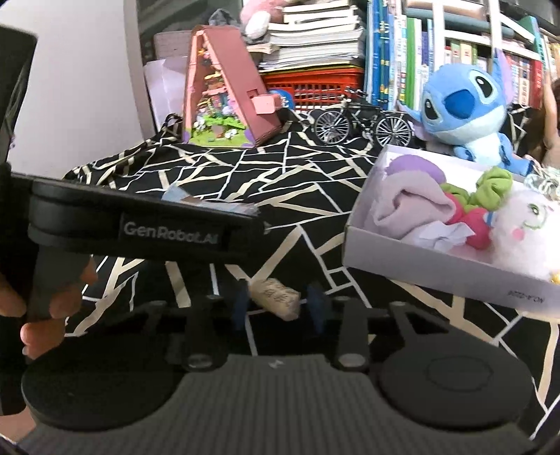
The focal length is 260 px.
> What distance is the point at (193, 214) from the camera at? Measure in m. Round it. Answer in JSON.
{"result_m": 0.08}
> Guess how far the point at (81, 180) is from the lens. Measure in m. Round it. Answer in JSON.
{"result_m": 0.37}
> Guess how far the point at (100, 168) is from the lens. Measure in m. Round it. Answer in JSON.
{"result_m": 0.40}
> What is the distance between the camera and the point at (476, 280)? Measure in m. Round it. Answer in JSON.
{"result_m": 0.14}
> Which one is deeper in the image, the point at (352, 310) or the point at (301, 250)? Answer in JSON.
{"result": "point at (301, 250)"}
